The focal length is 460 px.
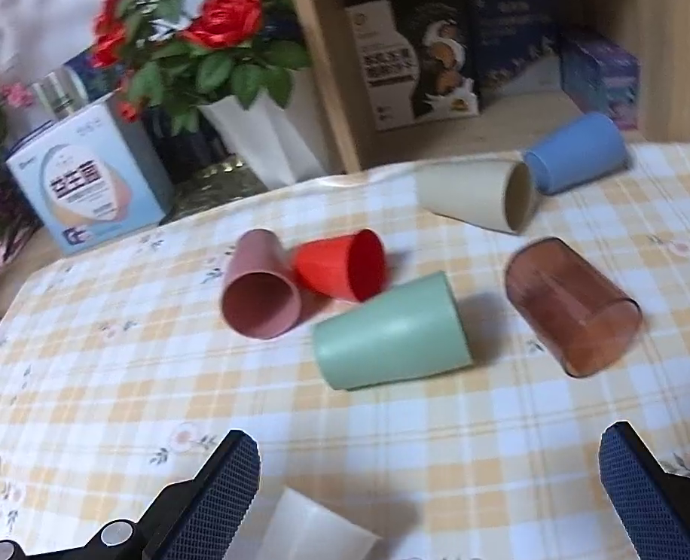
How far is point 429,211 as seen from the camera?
48.4 cm

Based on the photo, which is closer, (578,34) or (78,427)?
(78,427)

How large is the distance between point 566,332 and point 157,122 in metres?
0.76

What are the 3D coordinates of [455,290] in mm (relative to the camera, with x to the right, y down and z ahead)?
(96, 9, 399)

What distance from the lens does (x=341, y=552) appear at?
21.6 centimetres

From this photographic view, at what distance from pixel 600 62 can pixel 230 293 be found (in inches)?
21.77

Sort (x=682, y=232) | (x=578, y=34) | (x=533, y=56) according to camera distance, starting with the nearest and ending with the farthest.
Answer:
(x=682, y=232), (x=578, y=34), (x=533, y=56)

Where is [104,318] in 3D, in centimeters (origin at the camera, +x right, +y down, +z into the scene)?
(-31.3, 4.3, 54.2)

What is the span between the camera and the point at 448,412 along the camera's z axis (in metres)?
0.31

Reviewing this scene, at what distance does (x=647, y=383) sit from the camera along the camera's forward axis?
27.4cm

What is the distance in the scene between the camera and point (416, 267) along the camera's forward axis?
1.433 feet

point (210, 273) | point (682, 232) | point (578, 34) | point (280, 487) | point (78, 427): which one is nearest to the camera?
point (280, 487)

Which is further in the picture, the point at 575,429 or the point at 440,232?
the point at 440,232

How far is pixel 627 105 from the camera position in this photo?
545mm

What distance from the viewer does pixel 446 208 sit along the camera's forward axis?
0.46m

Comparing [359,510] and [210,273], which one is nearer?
[359,510]

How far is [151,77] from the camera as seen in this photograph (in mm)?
428

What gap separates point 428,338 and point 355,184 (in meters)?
0.31

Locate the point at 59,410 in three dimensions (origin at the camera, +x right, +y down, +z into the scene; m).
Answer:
(-0.331, 0.137, 0.443)

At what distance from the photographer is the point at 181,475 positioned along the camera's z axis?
1.110 ft

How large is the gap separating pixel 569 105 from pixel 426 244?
1.440 feet

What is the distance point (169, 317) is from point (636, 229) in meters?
0.50

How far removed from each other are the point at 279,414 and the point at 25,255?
3.101ft
